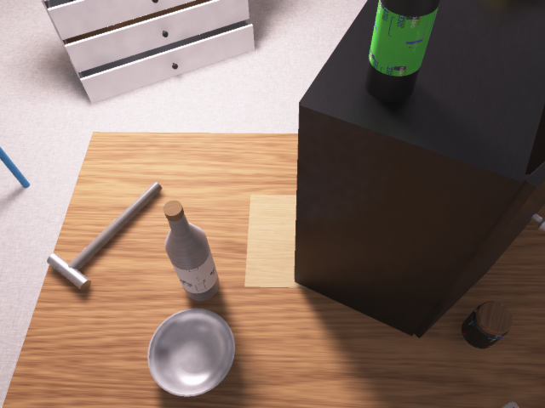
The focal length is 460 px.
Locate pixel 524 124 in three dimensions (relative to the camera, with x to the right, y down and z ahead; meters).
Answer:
(0.287, -0.091, 0.528)

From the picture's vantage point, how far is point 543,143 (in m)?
1.028

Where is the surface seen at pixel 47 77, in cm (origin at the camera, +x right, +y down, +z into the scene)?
(-110.7, -62.1, 227.8)

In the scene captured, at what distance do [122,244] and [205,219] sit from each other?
7.68 inches

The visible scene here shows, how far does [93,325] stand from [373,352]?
0.566 metres

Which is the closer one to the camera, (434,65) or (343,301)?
(434,65)

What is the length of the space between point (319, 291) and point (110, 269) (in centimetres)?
45.9

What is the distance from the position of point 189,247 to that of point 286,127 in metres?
1.333

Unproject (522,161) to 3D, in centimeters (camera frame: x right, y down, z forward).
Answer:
(26.9, -4.5, 49.9)

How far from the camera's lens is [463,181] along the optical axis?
523 millimetres

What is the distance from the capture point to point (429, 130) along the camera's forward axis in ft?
1.729

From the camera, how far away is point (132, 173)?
1161 mm

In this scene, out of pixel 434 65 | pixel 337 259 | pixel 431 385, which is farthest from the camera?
pixel 431 385

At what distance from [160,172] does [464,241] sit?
2.557ft

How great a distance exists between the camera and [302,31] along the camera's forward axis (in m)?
2.424

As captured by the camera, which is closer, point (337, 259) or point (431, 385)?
point (337, 259)

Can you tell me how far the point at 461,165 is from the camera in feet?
1.661

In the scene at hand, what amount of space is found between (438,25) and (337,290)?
1.679ft

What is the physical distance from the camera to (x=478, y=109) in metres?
0.543

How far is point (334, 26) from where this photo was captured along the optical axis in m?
2.436

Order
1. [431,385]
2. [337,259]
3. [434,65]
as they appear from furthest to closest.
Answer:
[431,385] > [337,259] > [434,65]

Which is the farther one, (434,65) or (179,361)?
(179,361)

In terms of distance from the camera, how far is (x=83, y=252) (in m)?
1.013
